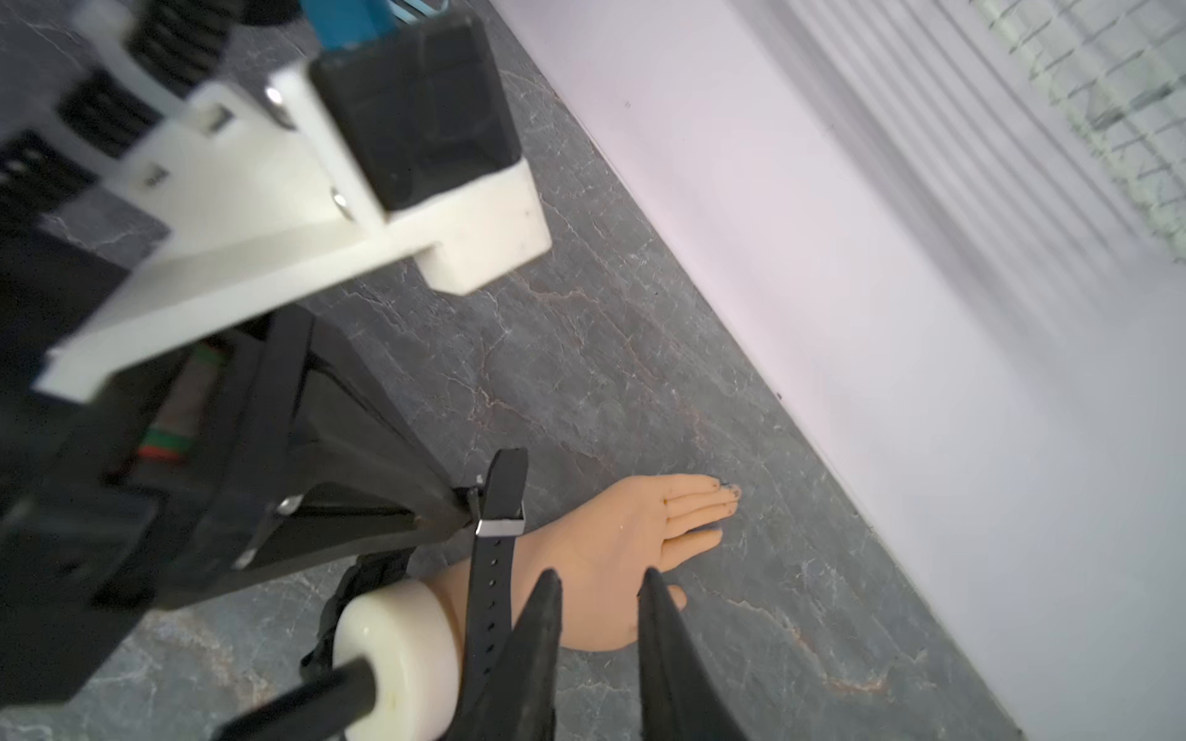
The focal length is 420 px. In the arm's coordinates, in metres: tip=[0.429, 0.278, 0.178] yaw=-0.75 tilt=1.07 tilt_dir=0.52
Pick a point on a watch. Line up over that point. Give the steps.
Watch: pixel (492, 577)
Going straight down, the gripper lands at: (511, 604)
Error right in the image ≈ -0.008 m
Error up in the image ≈ 0.007 m
Image right, in the arm's axes = (cos(yaw), sin(yaw)) = (cos(-0.75), sin(-0.75)) = (0.732, -0.682)
Image up, in the arm's axes = (-sin(yaw), cos(yaw)) = (0.682, 0.732)
Move = error right * image right + error up * image up = -0.008 * (0.732, -0.682) + 0.007 * (0.682, 0.732) = (-0.001, 0.011) m
Target = tip + move = (0.429, 0.278) + (-0.001, 0.011) = (0.428, 0.289) m
Length of the move = sqrt((-0.001)^2 + 0.011^2) = 0.011 m
Lined up before moving (within 0.02 m)? 0.011 < 0.02, so yes
